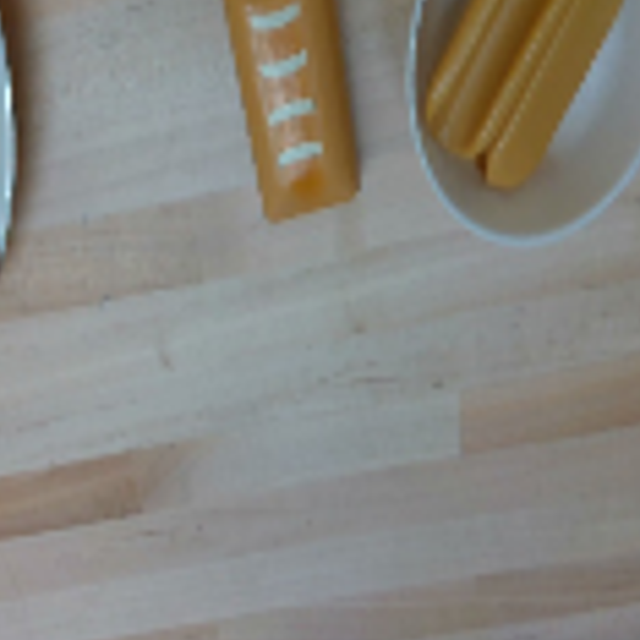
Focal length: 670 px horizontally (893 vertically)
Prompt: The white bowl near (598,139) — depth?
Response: 31.5 cm

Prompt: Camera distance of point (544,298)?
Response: 35.1 cm

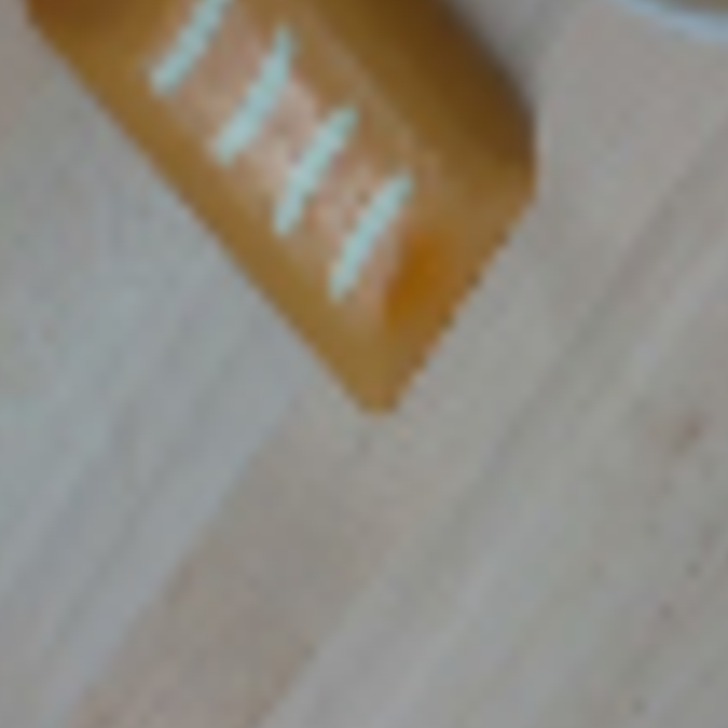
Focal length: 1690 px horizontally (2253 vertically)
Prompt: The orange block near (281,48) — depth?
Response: 29.4 cm

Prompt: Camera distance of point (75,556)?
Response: 34.5 cm

